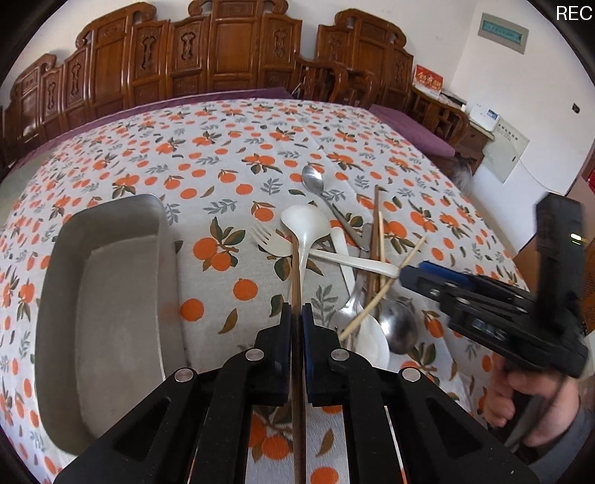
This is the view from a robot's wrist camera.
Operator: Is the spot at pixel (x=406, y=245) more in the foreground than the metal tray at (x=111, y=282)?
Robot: Nope.
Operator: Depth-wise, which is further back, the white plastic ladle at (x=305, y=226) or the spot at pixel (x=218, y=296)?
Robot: white plastic ladle at (x=305, y=226)
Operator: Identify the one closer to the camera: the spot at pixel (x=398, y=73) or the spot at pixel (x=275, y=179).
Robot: spot at pixel (x=275, y=179)
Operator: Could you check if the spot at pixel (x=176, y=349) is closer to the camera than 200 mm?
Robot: Yep.
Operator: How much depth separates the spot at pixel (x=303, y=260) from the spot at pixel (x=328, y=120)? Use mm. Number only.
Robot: 272
